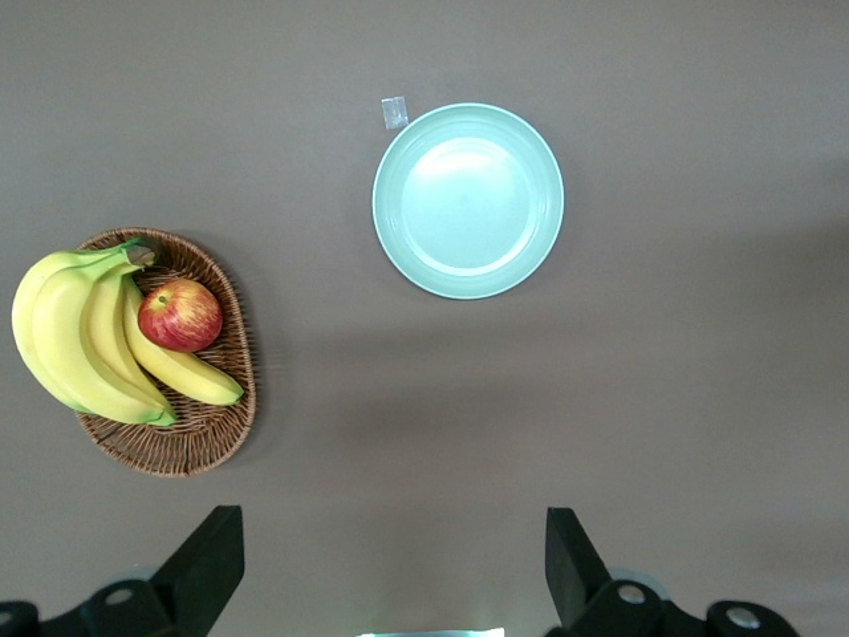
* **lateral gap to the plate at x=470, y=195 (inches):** 2.1 to the right
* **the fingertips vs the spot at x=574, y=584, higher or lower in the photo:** higher
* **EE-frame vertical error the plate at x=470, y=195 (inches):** 6.5 up
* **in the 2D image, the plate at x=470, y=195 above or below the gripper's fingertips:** above
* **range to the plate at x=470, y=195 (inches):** 21.5
